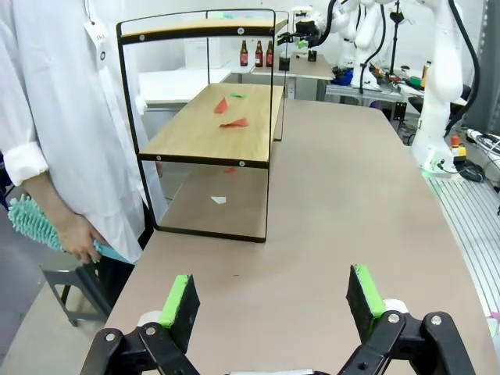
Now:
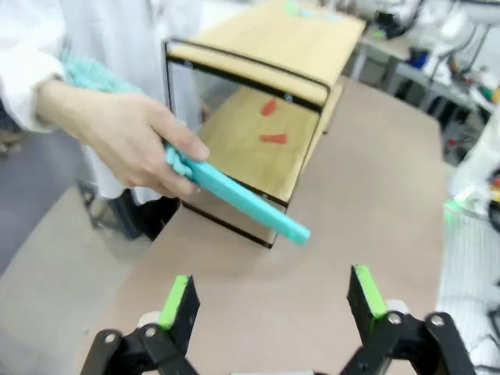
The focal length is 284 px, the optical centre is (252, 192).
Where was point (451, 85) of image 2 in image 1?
[381, 88]
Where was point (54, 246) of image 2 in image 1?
[36, 349]
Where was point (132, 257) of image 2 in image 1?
hidden
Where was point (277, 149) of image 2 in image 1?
[240, 131]
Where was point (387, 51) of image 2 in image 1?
[314, 77]
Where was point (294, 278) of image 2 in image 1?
[302, 262]
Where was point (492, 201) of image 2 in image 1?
[456, 158]
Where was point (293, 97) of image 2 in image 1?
[244, 28]
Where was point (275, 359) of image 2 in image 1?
[320, 353]
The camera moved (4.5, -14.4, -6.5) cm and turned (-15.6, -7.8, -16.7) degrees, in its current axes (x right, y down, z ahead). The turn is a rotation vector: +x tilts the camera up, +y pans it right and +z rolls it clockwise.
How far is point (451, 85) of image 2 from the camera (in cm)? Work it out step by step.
In image 1: (381, 88)
Lens distortion: too large to triangulate
Depth ≈ 157.8 cm
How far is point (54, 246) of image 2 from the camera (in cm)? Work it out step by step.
In image 1: (36, 349)
Lens distortion: too large to triangulate
Depth ≈ 133.6 cm
